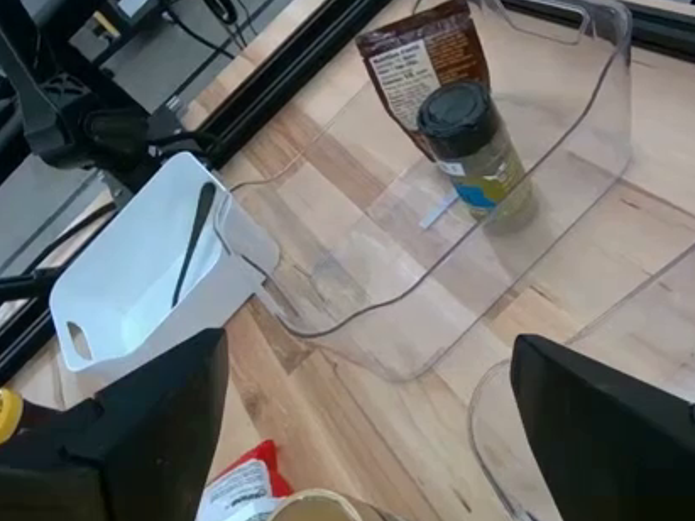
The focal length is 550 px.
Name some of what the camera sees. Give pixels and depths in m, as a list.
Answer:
- brown pouch [410,56]: 0.374 m
- jar [472,148]: 0.325 m

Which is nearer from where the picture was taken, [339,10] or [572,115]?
[572,115]

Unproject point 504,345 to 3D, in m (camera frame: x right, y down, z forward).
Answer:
(0.098, 0.054, 0.350)

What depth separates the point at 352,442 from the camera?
36.8cm

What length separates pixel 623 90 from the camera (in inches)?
12.54

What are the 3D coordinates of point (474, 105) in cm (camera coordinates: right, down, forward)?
(7.1, -8.7, 31.3)

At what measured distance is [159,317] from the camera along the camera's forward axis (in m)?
0.54

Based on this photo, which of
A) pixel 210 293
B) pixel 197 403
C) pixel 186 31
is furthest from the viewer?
pixel 186 31

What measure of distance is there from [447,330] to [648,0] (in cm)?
29.0

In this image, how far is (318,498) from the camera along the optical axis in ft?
0.78

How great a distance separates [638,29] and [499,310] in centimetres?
23.4

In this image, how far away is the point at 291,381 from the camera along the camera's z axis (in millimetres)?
419

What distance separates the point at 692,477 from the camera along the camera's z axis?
2.49 inches

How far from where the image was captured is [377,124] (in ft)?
1.71

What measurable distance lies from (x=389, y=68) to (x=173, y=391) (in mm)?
347

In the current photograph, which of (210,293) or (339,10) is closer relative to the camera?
(210,293)

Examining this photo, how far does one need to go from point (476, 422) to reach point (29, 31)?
50.8 centimetres

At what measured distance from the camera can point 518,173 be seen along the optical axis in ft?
1.19
